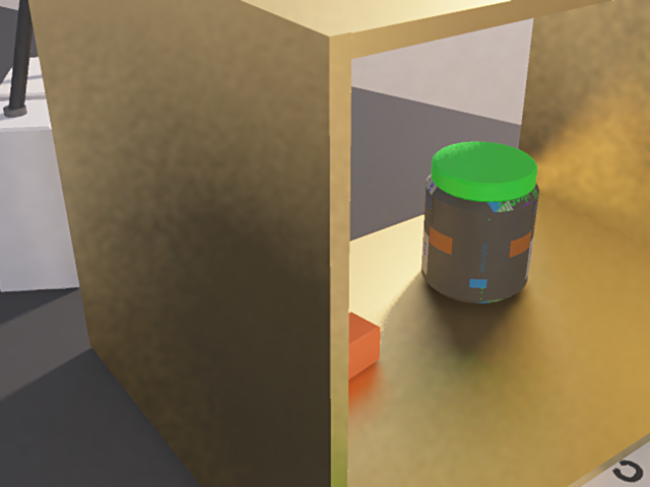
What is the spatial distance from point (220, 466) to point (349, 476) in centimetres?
7.9

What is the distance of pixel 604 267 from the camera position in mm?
685

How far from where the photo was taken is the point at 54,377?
586mm

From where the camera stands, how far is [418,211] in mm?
793

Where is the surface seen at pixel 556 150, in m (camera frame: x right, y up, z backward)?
(0.209, 0.084, -0.767)

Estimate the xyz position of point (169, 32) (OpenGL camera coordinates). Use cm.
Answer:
(-6.3, 8.6, -34.8)

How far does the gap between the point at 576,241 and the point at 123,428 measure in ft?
1.323

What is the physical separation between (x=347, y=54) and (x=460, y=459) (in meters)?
0.311

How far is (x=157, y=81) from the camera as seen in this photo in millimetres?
372

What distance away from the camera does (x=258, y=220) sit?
331mm

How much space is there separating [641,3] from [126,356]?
463mm

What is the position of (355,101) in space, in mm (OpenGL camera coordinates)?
(38, 173, -1041)

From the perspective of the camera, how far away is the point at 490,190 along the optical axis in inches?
23.27

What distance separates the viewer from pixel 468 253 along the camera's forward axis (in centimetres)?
61.5

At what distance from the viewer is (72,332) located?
2.073 feet

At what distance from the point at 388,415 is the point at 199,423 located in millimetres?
129

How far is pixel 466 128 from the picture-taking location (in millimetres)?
967

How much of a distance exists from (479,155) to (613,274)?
15.3 centimetres
